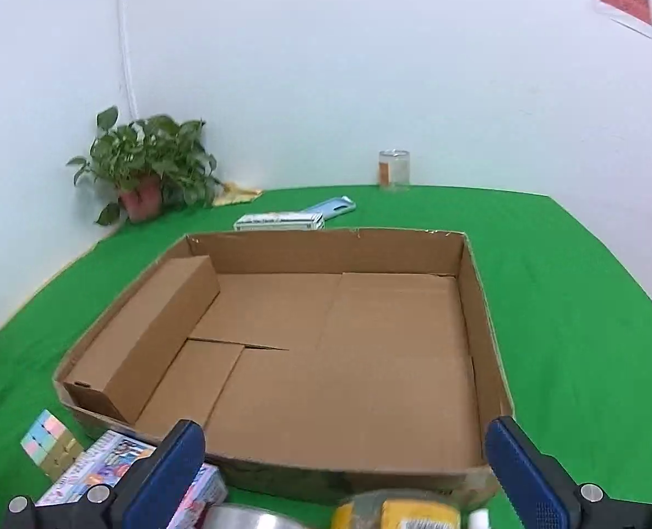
The cardboard tray at (486, 325) is how far from the camera? Use mm. Roughly is fine. If something is missing from the image, reply "n/a". about 318 millimeters
Depth to point (272, 219), please. Use mm. Roughly is fine. about 714 millimeters
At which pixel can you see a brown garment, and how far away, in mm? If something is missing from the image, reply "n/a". n/a
How far off is the green table at (591, 325) from whoever took this picture? Use mm. Roughly is fine. If something is missing from the image, reply "n/a". about 383 millimeters
Who's closer to the camera, point (491, 368) or point (532, 127)? point (491, 368)
Give a pixel on the potted plant, and its distance along the optical axis in mm. If something is missing from the image, reply "n/a". (150, 165), 863 millimeters
